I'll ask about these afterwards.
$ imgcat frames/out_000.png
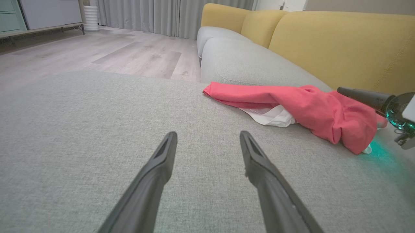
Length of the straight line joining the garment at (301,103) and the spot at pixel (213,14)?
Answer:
About 271.3 centimetres.
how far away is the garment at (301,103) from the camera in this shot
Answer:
About 23.7 centimetres.
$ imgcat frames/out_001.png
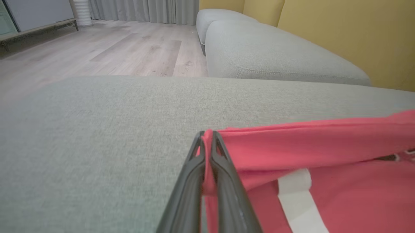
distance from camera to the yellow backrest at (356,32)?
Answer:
About 66.5 centimetres.
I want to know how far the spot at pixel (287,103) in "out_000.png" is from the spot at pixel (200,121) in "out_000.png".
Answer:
About 13.6 centimetres.
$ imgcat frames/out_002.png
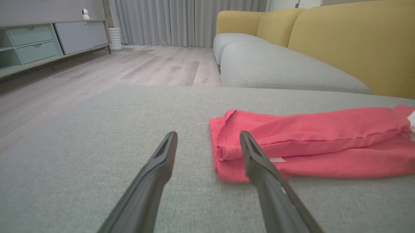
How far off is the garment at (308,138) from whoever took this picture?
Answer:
About 18.9 centimetres.
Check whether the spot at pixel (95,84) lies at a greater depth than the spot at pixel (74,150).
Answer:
Yes.
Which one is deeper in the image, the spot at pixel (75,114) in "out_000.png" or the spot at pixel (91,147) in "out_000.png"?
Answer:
The spot at pixel (75,114) in "out_000.png".
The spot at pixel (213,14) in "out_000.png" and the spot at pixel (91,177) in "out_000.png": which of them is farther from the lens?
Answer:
The spot at pixel (213,14) in "out_000.png".
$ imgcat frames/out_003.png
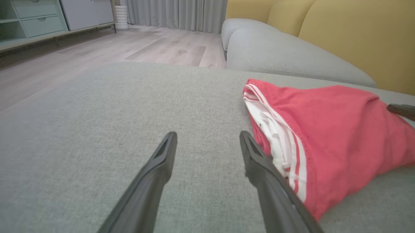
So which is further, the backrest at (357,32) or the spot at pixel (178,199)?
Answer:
The backrest at (357,32).
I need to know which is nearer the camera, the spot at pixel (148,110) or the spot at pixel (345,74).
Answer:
The spot at pixel (148,110).
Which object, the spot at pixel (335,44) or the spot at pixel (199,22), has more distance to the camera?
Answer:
The spot at pixel (199,22).
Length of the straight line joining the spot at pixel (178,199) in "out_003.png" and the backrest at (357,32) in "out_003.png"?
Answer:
About 115.4 centimetres.
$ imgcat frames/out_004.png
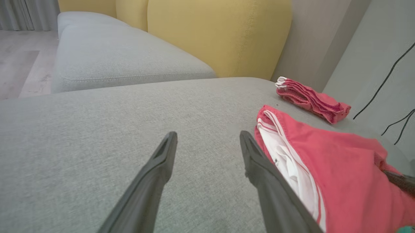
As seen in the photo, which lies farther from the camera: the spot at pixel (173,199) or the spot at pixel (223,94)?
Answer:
The spot at pixel (223,94).
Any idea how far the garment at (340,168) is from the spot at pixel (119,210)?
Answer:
About 23.4 centimetres.
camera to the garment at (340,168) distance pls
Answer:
About 18.7 centimetres.
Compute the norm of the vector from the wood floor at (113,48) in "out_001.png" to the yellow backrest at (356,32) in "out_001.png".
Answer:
About 189.9 centimetres.
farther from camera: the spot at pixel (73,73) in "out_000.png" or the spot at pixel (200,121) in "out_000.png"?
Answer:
The spot at pixel (73,73) in "out_000.png".
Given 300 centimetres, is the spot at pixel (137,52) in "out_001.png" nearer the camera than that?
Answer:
Yes.
